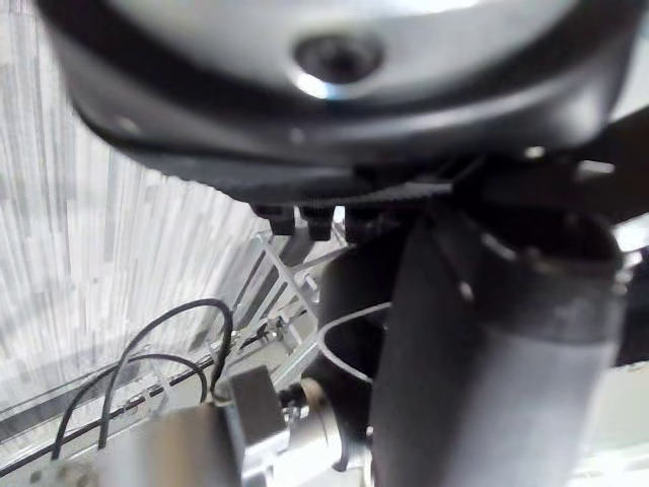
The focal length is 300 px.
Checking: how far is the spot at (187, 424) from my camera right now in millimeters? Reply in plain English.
Looks like 171 millimeters.
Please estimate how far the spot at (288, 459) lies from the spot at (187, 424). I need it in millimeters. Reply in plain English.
Approximately 61 millimeters.
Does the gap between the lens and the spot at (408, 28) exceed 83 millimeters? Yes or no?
no
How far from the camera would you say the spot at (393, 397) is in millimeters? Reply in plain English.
I'd estimate 72 millimeters.
